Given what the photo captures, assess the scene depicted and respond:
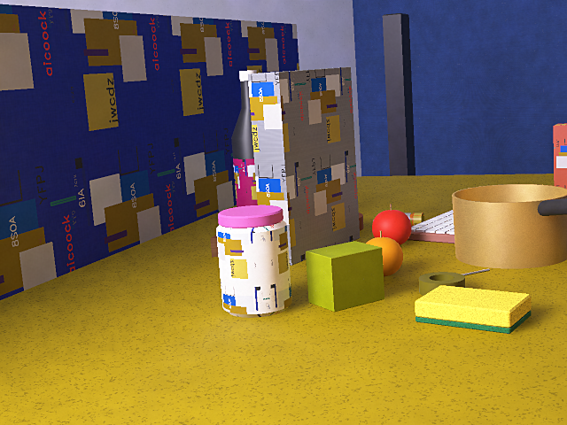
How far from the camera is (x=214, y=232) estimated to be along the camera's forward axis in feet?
5.136

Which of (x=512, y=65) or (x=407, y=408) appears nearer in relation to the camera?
(x=407, y=408)

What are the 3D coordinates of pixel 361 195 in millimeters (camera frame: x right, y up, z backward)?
(180, 40, -1890)

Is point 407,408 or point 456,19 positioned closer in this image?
point 407,408

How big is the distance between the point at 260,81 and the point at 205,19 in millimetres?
568

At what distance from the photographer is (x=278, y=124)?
4.012ft

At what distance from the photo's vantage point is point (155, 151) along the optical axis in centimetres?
155.4

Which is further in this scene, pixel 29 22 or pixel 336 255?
pixel 29 22

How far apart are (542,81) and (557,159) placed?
2882 mm

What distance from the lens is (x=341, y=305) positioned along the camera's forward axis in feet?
3.302

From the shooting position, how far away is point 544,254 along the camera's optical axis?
3.755 ft

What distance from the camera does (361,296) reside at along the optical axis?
40.22 inches

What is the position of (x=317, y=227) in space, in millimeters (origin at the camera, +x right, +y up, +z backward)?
(55, -25, -1310)

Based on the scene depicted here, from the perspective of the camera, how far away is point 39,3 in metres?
3.699

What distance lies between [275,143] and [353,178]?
0.211 m

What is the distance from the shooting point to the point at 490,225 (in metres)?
1.148

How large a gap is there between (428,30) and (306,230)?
3.456 meters
